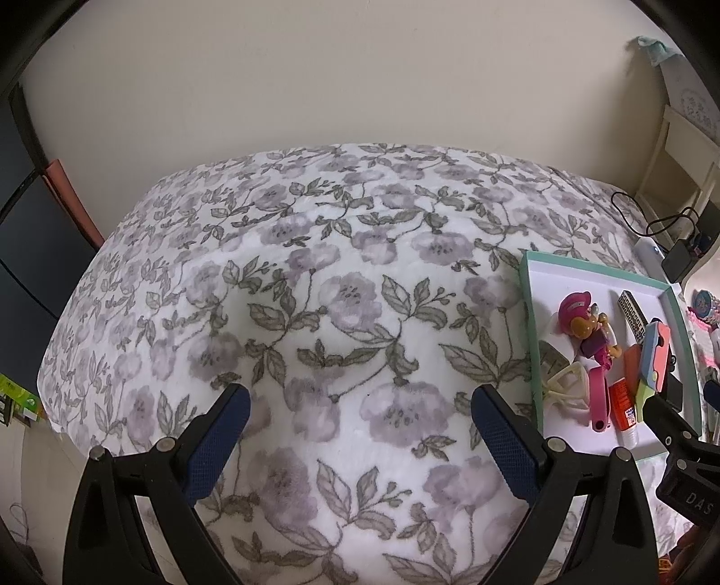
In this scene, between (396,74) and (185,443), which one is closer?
(185,443)

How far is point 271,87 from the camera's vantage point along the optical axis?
1.419 feet

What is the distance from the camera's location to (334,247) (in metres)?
0.337

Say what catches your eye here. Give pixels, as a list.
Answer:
- tray (525,310)

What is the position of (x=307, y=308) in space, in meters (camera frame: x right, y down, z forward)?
(-0.055, -0.001, 0.292)

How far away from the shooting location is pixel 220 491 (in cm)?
19.2

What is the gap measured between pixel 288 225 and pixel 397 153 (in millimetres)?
262

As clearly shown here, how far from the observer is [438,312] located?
0.272 meters

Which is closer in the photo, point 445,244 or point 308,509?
point 308,509

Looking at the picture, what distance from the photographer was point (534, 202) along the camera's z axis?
353 mm

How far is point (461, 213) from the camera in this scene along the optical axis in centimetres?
35.0

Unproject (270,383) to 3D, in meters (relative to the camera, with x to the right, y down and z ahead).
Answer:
(-0.085, 0.071, 0.250)

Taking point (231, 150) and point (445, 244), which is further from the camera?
point (231, 150)

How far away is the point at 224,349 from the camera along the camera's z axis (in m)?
0.275

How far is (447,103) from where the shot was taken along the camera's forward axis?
16.13 inches

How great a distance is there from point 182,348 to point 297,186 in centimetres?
31.7

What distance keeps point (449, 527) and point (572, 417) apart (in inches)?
5.93

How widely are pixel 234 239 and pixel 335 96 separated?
0.367m
